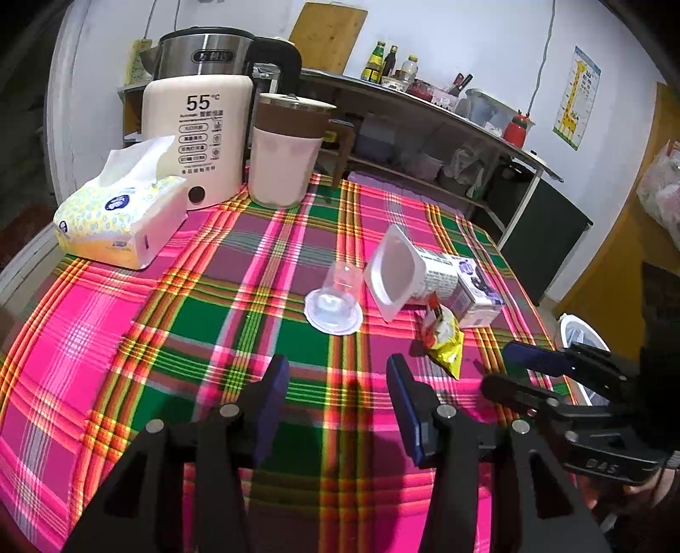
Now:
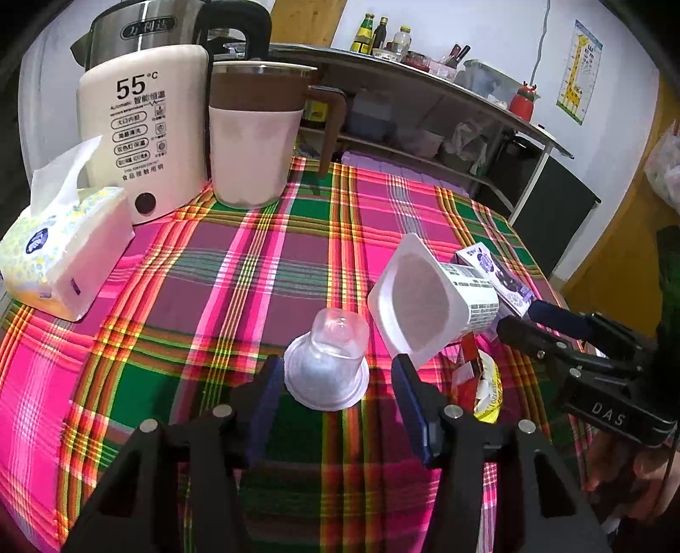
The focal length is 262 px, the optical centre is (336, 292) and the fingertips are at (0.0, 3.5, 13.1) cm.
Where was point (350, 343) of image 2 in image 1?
[350, 294]
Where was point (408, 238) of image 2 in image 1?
[392, 228]
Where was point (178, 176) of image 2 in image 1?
[224, 177]
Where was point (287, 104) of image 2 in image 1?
[313, 133]
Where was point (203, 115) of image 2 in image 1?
[245, 131]
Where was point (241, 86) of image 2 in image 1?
[280, 115]
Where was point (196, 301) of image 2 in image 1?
[242, 263]
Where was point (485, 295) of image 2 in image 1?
[445, 268]
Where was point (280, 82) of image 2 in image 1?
[308, 116]
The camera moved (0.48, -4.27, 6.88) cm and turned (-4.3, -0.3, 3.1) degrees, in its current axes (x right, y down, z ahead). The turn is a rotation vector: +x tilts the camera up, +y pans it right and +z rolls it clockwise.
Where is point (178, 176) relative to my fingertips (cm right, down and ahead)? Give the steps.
In image 1: (224, 177)
Lens distortion: too large to triangulate
Estimated depth ~ 18.7 cm
Right of the camera ~ -14.1 cm
Down from the camera ~ -10.4 cm
From the fingertips = (right, down, depth) - fingertips = (-14.1, -10.4, 18.7) - (0.0, 3.5, 13.1) = (-14.1, -13.9, 5.6) cm
Between the fingers? no
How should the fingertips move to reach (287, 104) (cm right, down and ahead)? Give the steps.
In image 1: (313, 133)
Lens distortion: too large to triangulate
Estimated depth ~ 16.3 cm
Right of the camera ~ -3.8 cm
Down from the camera ~ -14.6 cm
From the fingertips = (right, down, depth) - fingertips = (-3.8, -14.6, 16.3) - (0.0, 3.5, 13.1) = (-3.8, -18.1, 3.2) cm
Between the fingers? no
